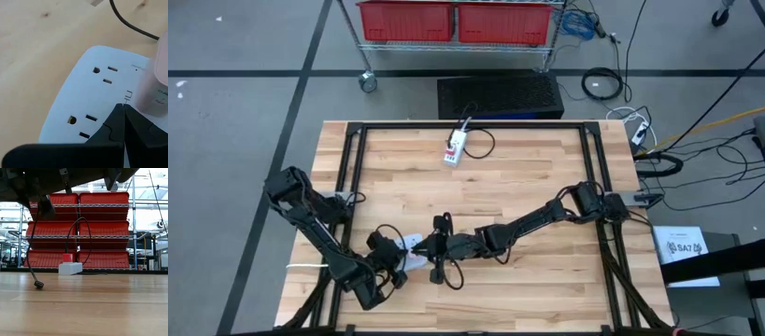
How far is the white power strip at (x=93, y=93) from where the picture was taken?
11.1 cm
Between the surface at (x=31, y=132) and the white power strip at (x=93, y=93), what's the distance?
7.3 cm
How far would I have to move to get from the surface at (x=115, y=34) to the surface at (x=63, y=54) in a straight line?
6.9 cm
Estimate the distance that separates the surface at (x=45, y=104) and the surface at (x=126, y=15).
15.4 cm
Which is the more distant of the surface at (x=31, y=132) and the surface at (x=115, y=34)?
The surface at (x=115, y=34)
